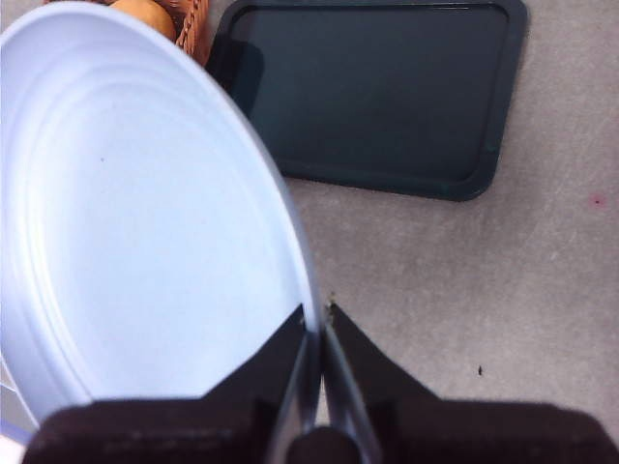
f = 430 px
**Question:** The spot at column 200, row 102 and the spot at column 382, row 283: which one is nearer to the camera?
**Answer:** The nearer one is the spot at column 200, row 102.

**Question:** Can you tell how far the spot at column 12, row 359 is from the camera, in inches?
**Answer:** I'd estimate 7.8 in.

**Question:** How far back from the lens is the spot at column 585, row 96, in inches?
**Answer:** 11.9 in.

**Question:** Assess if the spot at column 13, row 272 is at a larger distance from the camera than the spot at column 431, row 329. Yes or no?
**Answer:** no

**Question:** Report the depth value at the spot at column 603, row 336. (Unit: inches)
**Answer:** Approximately 10.6 in.

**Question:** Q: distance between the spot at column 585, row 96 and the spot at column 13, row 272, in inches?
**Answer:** About 14.1 in apart.

